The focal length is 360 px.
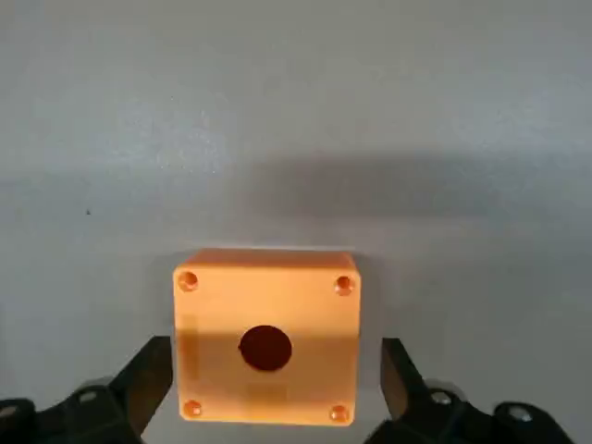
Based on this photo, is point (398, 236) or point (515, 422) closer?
point (515, 422)

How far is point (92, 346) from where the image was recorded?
0.605ft

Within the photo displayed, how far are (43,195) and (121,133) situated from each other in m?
0.050

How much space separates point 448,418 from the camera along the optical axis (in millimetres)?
88

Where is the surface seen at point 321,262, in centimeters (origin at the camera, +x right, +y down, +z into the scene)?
(1.0, 1.5, 15.7)

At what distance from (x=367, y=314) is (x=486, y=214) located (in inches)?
2.96

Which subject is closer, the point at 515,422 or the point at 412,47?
the point at 515,422

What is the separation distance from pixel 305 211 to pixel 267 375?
75mm

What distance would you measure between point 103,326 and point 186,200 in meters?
0.080

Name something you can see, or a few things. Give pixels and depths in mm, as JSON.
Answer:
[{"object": "small bright-orange plastic box", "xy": [314, 371], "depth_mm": 152}]

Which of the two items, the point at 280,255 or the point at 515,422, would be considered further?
the point at 280,255

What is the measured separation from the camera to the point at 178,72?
16.3cm

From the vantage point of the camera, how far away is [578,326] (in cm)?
18.0

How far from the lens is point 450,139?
16.7cm

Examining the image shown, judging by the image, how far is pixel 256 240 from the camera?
175 millimetres

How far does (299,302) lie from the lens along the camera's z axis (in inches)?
5.81

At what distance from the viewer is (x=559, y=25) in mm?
159

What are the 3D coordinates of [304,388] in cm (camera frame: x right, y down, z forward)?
(0.3, 6.9, 15.3)
